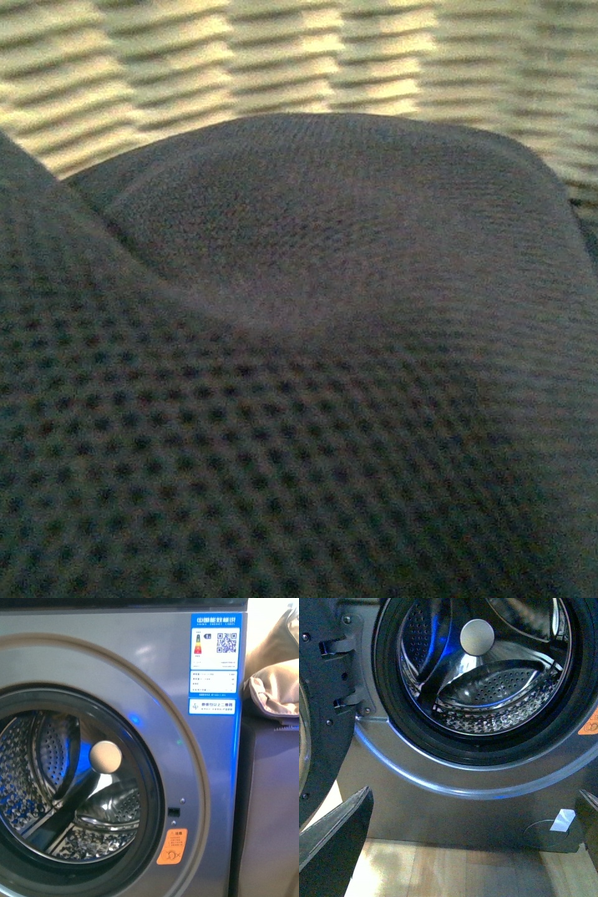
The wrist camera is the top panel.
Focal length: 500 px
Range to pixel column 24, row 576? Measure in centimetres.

4.8 centimetres

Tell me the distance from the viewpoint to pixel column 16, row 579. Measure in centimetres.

4.7 centimetres

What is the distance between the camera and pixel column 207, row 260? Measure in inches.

2.7 inches

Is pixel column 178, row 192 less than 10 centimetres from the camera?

yes

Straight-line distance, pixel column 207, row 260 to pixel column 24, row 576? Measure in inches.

1.6 inches

